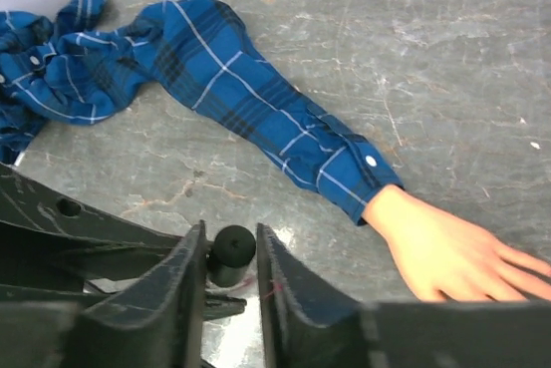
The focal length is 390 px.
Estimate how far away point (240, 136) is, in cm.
44.2
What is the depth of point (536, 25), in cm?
40.5
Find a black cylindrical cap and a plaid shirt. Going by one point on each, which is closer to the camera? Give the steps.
Black cylindrical cap: at (233, 248), depth ≈ 12.6 cm
Plaid shirt: at (27, 70), depth ≈ 51.1 cm
Depths: 12.6 < 51.1
Closer to the camera: black cylindrical cap
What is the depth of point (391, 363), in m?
0.03
